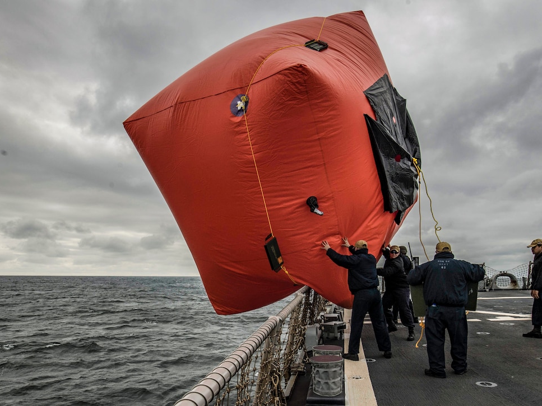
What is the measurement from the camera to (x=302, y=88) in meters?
4.00

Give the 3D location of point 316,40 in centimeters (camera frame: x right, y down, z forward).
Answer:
(61, -218, 510)

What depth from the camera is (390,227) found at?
18.6ft

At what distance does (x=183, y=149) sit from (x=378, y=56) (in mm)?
3960

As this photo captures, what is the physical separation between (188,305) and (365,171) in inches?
1499

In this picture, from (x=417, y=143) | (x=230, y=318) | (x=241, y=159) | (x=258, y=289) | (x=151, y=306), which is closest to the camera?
(x=241, y=159)

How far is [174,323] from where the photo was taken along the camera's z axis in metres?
24.1

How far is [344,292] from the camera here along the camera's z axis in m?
5.04

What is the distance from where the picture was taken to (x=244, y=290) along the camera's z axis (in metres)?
4.99

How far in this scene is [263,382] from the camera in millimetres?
3329

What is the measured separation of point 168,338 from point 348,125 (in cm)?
1693

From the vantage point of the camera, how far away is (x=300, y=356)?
5911 millimetres

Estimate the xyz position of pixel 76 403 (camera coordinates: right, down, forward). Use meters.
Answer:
(-4.87, 5.03, 9.73)

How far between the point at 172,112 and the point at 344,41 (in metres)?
2.87

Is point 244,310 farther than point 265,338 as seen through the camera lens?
Yes

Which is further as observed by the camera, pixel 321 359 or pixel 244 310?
pixel 244 310

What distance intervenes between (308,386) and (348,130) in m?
3.17

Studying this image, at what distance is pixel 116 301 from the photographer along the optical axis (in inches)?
1761

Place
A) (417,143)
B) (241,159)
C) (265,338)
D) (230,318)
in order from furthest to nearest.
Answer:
1. (230,318)
2. (417,143)
3. (241,159)
4. (265,338)

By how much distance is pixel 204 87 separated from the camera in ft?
15.0

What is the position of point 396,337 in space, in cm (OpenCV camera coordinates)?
(240, 258, 719)

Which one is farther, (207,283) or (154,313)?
(154,313)

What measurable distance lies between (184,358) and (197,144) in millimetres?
11686
